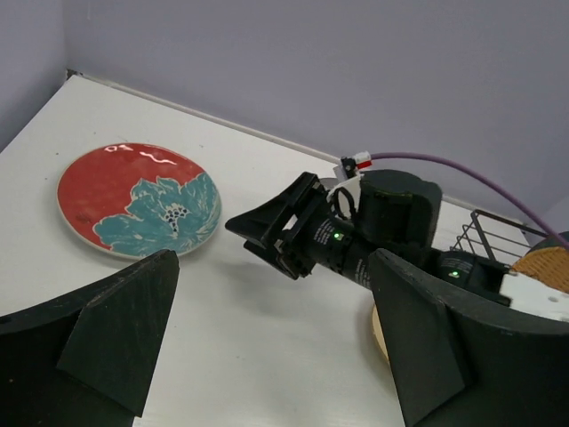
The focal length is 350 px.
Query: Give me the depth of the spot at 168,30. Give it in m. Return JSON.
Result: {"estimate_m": 0.599}
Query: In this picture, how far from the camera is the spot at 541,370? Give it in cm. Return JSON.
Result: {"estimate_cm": 5.3}
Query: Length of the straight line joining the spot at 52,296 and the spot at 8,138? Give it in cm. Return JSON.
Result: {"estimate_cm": 27.8}
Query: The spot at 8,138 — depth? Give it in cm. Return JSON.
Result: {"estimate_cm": 49.7}
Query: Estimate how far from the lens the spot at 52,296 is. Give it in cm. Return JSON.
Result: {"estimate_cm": 37.2}
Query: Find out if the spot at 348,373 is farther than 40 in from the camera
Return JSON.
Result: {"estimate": false}
